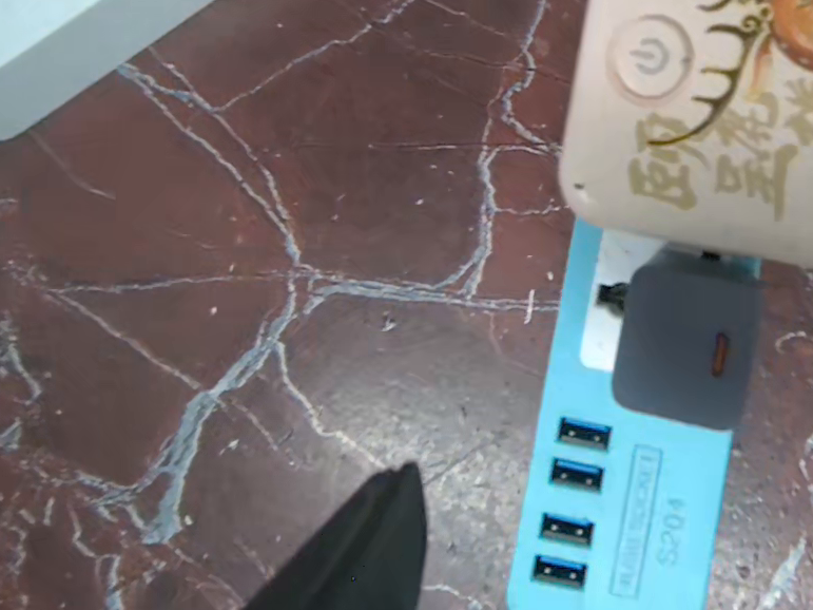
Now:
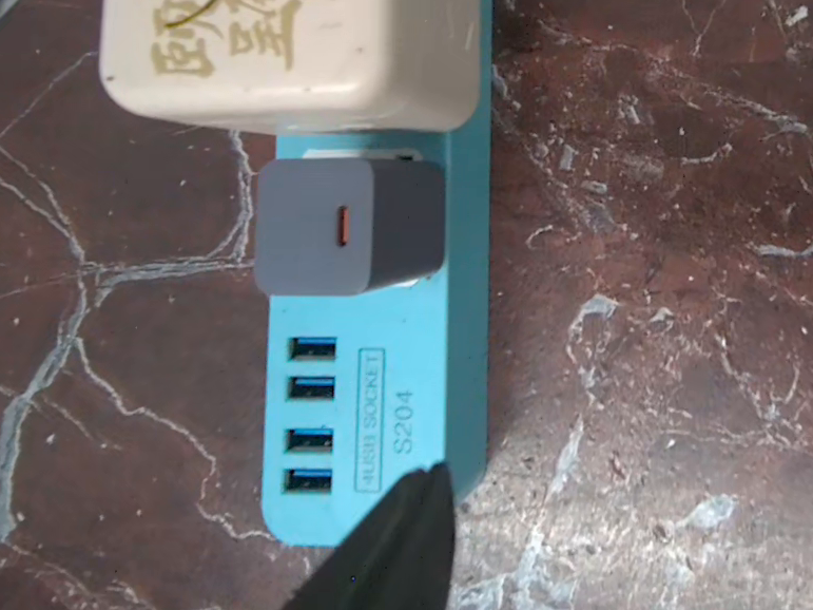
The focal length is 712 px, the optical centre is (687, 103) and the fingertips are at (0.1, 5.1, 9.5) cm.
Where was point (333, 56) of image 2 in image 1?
out of view
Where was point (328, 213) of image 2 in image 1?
[706, 338]
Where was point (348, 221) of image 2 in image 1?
[725, 351]
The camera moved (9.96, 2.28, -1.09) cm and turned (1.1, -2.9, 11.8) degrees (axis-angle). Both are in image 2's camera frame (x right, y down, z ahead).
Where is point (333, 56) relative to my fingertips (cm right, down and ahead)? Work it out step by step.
Same point in image 1: out of view, so can't triangulate
Estimated depth ~ 13.3 cm
Right of the camera = (x - centre x) * depth / focal length = (333 - 687) * 13.3 / 712 = -6.6 cm
Down from the camera = (y - centre y) * depth / focal length = (56 - 103) * 13.3 / 712 = -0.9 cm
Offset = (right, down, depth) - fingertips = (-6.6, -0.9, 13.3) - (0.1, 5.1, 9.5) = (-6.7, -6.0, 3.8) cm
Would closing now pinch that exact spot? no
